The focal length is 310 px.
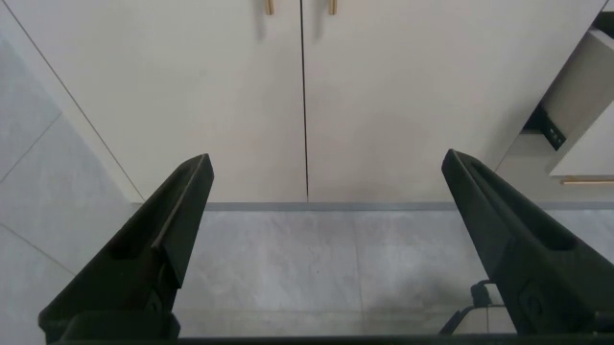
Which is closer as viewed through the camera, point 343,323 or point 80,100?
point 80,100

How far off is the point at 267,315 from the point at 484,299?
1.387 feet

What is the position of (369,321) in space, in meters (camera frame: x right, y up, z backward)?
(0.137, -0.310, -0.654)

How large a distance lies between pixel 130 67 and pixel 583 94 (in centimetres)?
67.1

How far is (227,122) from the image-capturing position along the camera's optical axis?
0.548m

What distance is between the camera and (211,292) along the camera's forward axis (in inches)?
27.43

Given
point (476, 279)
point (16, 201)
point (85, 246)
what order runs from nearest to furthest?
point (16, 201) → point (85, 246) → point (476, 279)

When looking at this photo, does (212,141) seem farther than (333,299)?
No

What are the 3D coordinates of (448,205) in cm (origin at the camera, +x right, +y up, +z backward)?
(37.3, -7.8, -80.4)

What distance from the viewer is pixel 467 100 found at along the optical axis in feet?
1.651

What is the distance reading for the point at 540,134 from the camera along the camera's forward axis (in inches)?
21.80

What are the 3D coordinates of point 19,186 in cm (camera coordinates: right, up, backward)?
(-43.7, -1.7, -46.8)

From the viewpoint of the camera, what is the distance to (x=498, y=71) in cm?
46.3

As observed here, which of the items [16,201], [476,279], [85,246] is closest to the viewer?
[16,201]

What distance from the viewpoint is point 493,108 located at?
1.692 feet

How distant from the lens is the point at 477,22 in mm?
409

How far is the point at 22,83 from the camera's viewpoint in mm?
467

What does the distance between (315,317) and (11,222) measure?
1.830ft

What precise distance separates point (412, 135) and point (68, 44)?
1.850 ft

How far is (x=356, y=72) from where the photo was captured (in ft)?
1.538

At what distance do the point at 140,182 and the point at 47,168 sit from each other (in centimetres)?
18.3

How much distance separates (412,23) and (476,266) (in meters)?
0.584

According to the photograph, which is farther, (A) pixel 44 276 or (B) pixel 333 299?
(B) pixel 333 299
